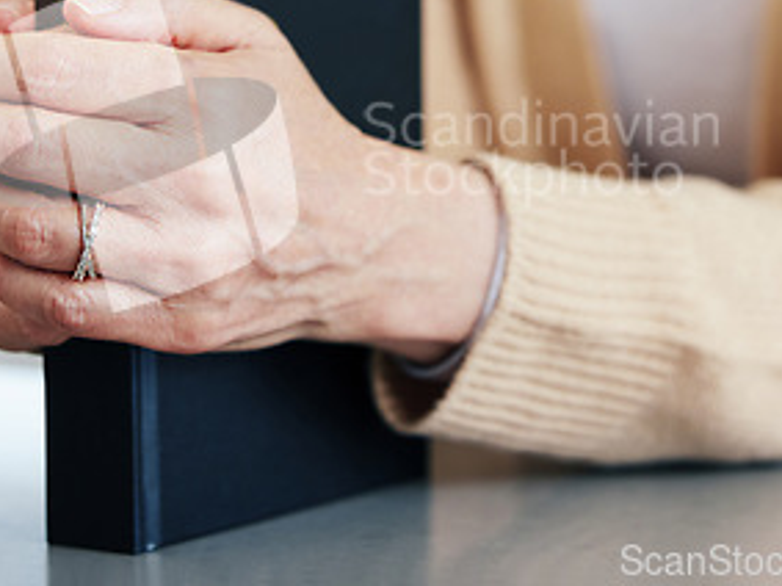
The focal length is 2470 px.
What is the distance between the black book located at <360, 45> and the ribbed knit cuff located at <567, 324>, measured point to point? Use centimetres. Number only. -> 11.0
What's the distance to the black book located at <360, 45> from the camera position? Use centimetres. Number only. -> 78.5
the depth at the ribbed knit cuff located at <567, 324>? Use centimetres. Number only. -> 77.8
